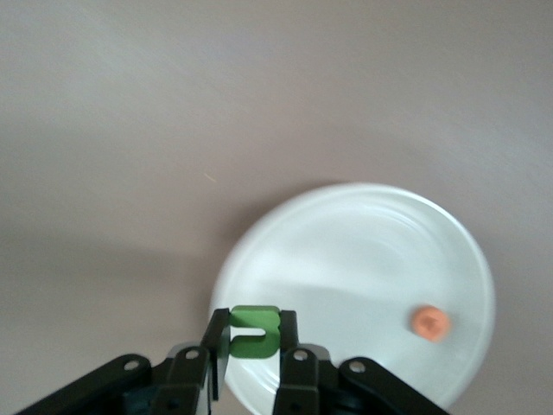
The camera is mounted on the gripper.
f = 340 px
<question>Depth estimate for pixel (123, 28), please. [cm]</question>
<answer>~21.2 cm</answer>
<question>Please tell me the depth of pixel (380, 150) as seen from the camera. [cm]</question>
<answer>~23.8 cm</answer>
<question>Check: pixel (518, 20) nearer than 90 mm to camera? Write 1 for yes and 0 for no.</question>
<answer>0</answer>
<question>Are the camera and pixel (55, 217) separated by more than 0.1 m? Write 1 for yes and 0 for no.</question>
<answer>1</answer>
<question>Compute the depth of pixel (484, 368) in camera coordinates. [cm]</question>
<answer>~27.7 cm</answer>
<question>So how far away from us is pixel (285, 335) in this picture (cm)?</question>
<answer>~13.4 cm</answer>
